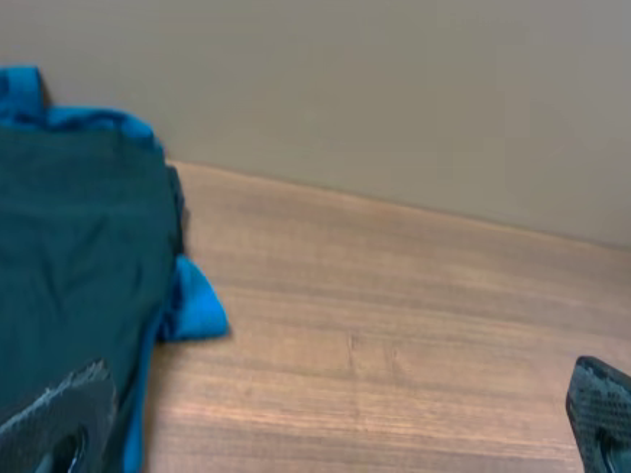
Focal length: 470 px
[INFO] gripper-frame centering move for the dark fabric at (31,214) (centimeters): 23.6 to the left, then 8.3 down
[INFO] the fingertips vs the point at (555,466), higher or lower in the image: higher
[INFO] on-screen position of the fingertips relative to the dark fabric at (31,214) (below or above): below
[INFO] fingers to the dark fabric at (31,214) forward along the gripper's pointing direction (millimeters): 243
